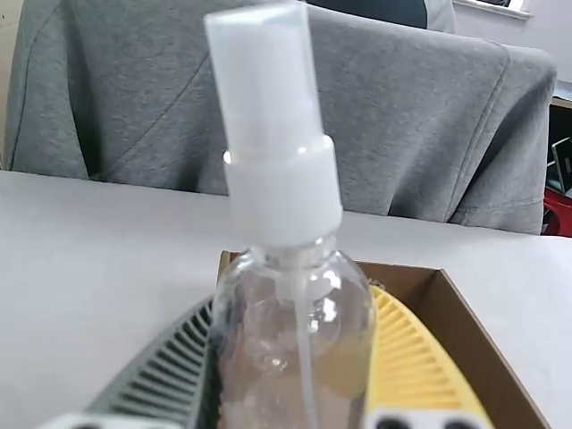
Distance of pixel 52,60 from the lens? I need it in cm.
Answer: 37.8 cm.
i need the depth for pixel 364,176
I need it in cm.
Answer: 45.6 cm.
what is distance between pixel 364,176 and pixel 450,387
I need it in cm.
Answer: 38.9 cm.
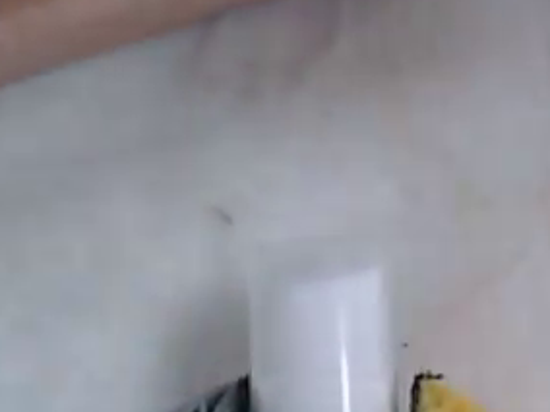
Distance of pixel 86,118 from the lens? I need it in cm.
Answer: 13.7 cm.
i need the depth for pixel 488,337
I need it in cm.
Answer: 14.2 cm.
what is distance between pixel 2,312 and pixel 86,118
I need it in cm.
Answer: 3.2 cm.
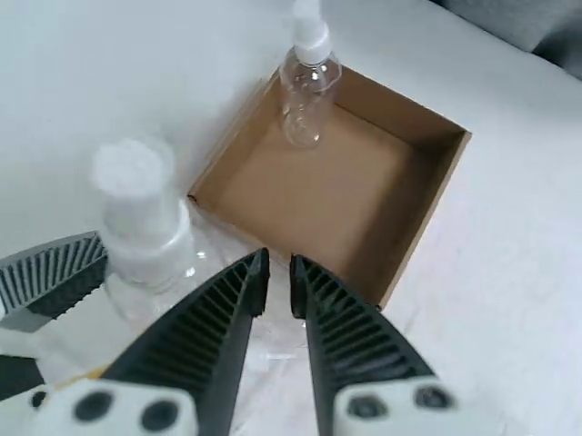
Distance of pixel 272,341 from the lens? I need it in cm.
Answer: 31.2 cm.
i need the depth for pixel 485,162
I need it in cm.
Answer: 38.7 cm.
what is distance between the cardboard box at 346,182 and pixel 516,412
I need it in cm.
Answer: 22.3 cm.
